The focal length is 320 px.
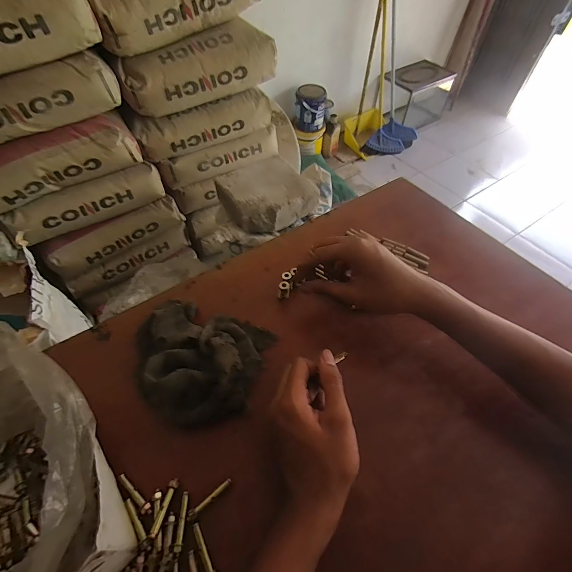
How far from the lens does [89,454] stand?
27.2 centimetres

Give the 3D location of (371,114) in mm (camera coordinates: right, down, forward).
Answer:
(508, -1022, 1922)

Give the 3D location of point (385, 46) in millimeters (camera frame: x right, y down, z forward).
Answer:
(503, -1214, 1642)

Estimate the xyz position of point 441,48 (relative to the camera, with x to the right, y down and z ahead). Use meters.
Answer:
(0.978, -1.492, 2.037)

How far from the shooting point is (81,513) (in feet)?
0.787

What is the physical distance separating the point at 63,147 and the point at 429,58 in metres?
2.248

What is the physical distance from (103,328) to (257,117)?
2.663 ft

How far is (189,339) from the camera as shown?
365 mm

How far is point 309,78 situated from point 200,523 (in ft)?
6.611

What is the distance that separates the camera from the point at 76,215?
0.848 m

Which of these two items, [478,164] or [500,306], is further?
[478,164]

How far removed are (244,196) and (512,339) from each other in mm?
633

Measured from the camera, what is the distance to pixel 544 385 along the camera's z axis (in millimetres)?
320

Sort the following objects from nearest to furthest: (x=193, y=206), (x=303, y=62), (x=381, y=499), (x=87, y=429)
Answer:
(x=87, y=429)
(x=381, y=499)
(x=193, y=206)
(x=303, y=62)

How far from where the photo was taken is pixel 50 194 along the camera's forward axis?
788mm

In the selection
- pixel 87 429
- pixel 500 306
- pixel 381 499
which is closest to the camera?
pixel 87 429

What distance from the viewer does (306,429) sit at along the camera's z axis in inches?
11.14

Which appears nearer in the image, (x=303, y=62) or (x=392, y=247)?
(x=392, y=247)

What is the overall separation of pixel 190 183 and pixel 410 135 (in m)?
1.438

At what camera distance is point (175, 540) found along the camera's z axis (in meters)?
0.286

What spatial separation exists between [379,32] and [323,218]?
5.234ft

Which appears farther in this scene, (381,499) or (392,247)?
(392,247)

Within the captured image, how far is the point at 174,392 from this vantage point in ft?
1.116
